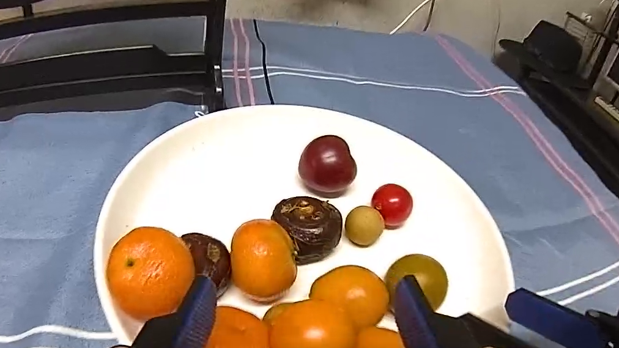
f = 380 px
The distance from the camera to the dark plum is two hundred fifty-five millimetres.
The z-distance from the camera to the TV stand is eight hundred fifty-five millimetres.
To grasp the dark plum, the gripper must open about forty millimetres.
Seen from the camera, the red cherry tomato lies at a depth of two hundred forty-eight millimetres.
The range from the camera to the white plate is two hundred sixty-five millimetres.
